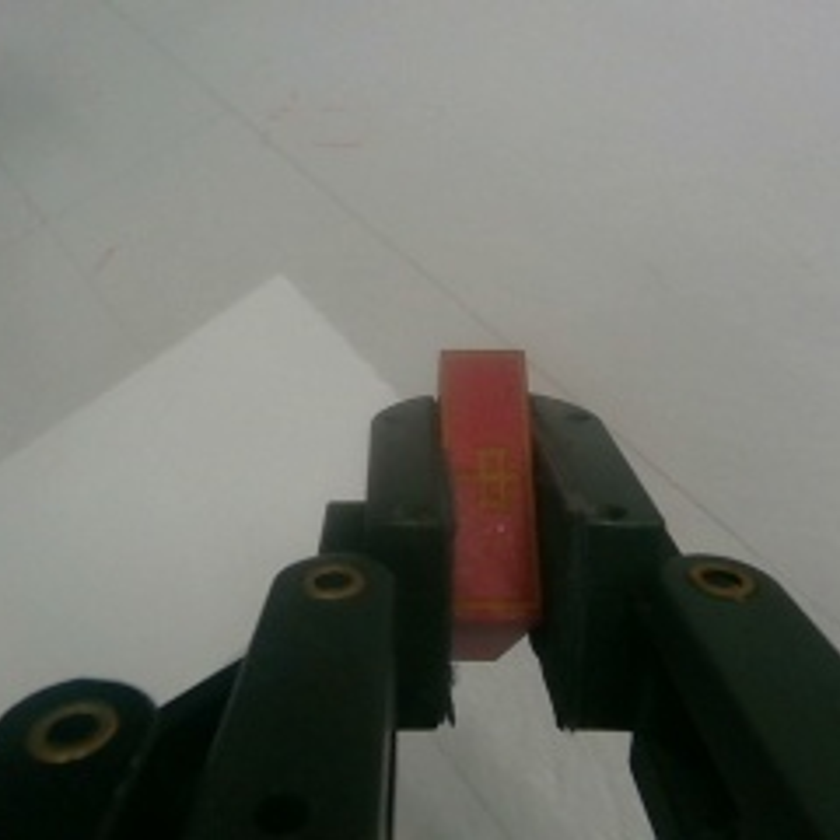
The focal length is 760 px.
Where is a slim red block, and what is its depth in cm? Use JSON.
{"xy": [488, 502], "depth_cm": 9.0}
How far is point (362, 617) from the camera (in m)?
0.066
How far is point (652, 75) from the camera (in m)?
0.297
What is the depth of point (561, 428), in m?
0.097
